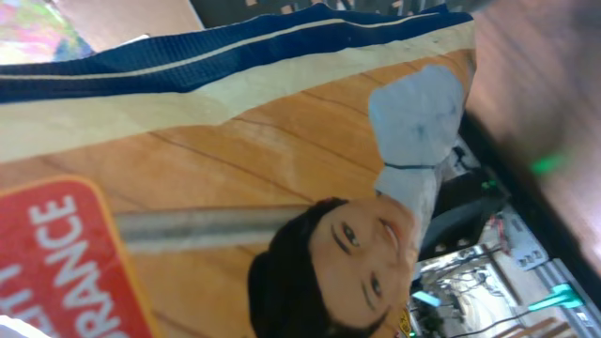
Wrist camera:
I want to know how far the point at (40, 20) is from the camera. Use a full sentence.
The range from the camera to the point at (40, 20) is 57.9 cm.
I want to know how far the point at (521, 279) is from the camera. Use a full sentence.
The range from the camera to the point at (521, 279) is 37.9 cm.
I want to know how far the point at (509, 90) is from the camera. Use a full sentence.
The range from the camera to the point at (509, 90) is 32.7 cm.
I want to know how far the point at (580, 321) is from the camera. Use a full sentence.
The range from the camera to the point at (580, 321) is 31.8 cm.
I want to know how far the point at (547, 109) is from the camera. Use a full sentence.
The range from the camera to the point at (547, 109) is 28.7 cm.
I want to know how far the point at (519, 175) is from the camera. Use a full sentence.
The range from the camera to the point at (519, 175) is 35.6 cm.
